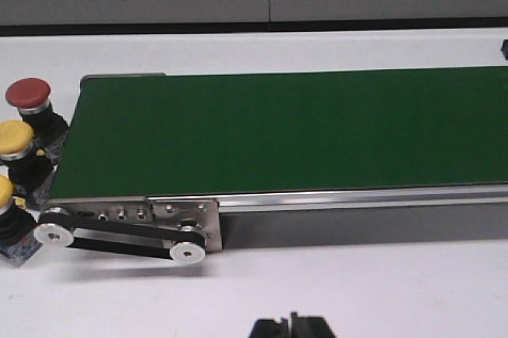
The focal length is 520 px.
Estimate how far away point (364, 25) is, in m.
0.66
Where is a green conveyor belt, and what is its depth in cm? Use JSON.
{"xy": [149, 135], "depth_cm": 44.0}
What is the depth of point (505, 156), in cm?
42.4
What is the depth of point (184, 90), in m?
0.48
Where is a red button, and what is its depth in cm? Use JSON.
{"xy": [28, 93], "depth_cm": 46.6}
